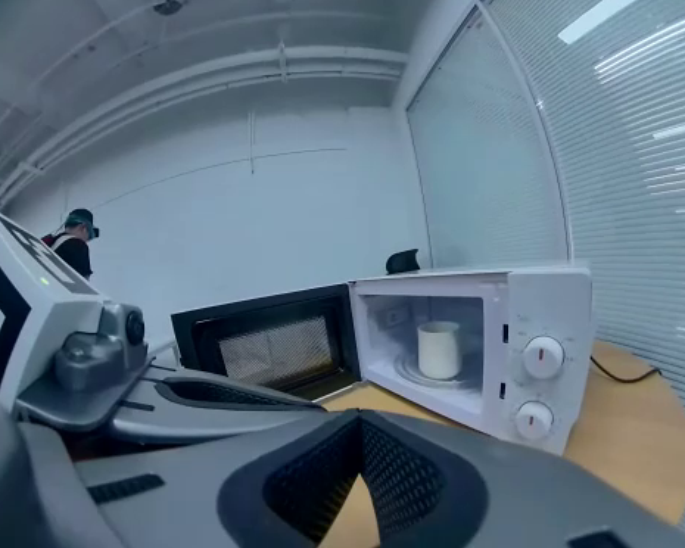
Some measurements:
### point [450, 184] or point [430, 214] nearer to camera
point [450, 184]

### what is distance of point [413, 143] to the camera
roughly 1.78 metres

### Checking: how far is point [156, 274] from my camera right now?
roughly 1.75 metres

